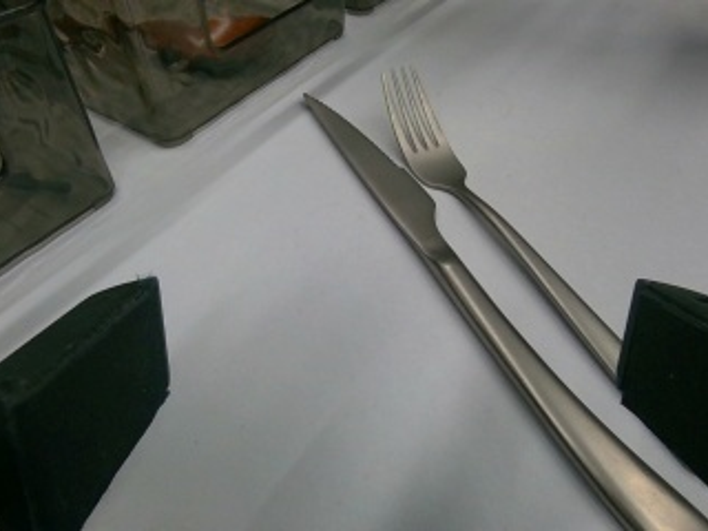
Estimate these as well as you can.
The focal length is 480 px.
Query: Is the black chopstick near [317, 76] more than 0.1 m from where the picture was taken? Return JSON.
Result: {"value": null}
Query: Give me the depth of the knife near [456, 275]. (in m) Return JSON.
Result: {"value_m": 0.17}
